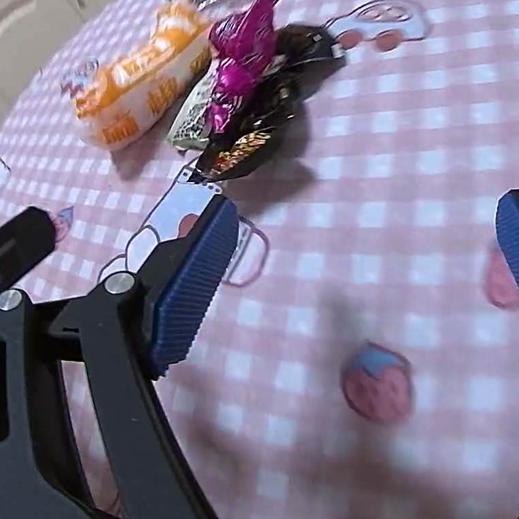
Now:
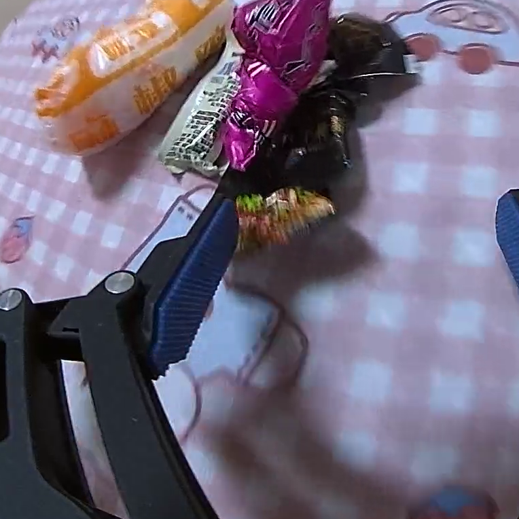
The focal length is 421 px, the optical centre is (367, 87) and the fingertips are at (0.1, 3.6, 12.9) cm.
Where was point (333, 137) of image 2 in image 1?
[281, 102]
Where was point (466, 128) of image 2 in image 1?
[378, 89]
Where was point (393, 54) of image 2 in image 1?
[323, 45]
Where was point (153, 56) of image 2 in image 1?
[158, 69]
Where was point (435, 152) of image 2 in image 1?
[356, 107]
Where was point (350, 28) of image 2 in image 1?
[293, 32]
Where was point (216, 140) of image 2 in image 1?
[207, 121]
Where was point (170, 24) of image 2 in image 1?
[169, 47]
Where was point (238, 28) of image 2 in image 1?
[213, 38]
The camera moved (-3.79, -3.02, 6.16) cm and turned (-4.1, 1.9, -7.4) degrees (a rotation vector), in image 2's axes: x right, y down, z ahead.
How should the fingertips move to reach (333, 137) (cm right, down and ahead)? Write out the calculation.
Same point in image 1: (281, 102)
Lens distortion: small
With the camera's turn undone = (281, 102) rotated by (4.1, -1.9, 7.4) degrees = (267, 60)
Disparity in y = 60 - 137 = -77 px
Pixels from centre = 60 - 87 = -27 px
Depth = (focal length · move down - pixels from centre · move ahead) / disparity = (421 · (-3.02) - (-27) · 6.16) / (-77) = (-1271.42 - (-166.32)) / (-77) = -1105.1 / (-77) = 14.4 cm
Right of the camera = (x - centre x) · depth / focal length = (333 - 367) · 14.4 / 421 = -1.2 cm
Down from the camera = (y - centre y) · depth / focal length = (137 - 87) · 14.4 / 421 = 1.7 cm
From the fingertips = (right, down, depth) - fingertips = (-1.2, 1.7, 14.4) - (0.1, 3.6, 12.9) = (-1.3, -1.9, 1.5) cm
Would the fingertips close on that exact spot? no
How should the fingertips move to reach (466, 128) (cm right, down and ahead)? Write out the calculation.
Same point in image 1: (378, 89)
Lens distortion: small
With the camera's turn undone = (378, 89) rotated by (4.1, -1.9, 7.4) degrees = (366, 59)
Disparity in x = 366 - 466 = -100 px
Pixels from centre = 366 - 367 = -1 px
Depth = (focal length · move right - pixels from centre · move ahead) / disparity = (421 · (-3.79) - (-1) · 6.16) / (-100) = (-1595.59 - (-6.16)) / (-100) = -1589.43 / (-100) = 15.9 cm
Right of the camera = (x - centre x) · depth / focal length = (466 - 367) · 15.9 / 421 = 3.7 cm
Down from the camera = (y - centre y) · depth / focal length = (128 - 87) · 15.9 / 421 = 1.5 cm
From the fingertips = (right, down, depth) - fingertips = (3.7, 1.5, 15.9) - (0.1, 3.6, 12.9) = (3.6, -2.1, 3.0) cm
Would the fingertips close on that exact spot? no
